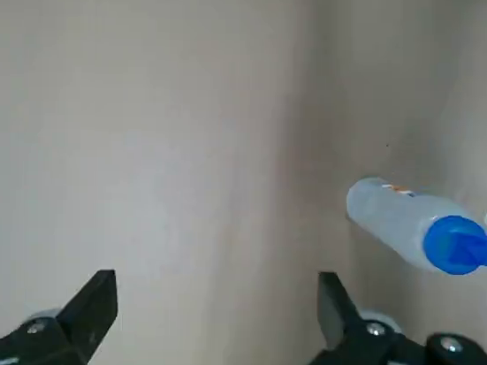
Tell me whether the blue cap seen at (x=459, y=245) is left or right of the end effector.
Confirmed: right.

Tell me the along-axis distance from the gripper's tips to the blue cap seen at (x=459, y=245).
Approx. 19.6 cm.

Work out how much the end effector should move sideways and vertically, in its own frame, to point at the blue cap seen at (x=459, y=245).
It's 23.5 cm right and 5.7 cm down.

